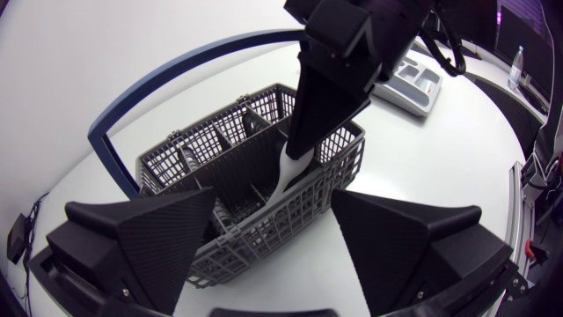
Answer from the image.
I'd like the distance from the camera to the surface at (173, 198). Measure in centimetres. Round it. 7
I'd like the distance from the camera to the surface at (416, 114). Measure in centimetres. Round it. 36
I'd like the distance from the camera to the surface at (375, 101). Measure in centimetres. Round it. 42
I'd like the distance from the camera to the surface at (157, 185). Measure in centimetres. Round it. 22
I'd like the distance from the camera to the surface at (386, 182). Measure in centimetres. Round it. 27
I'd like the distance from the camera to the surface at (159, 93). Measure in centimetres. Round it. 54
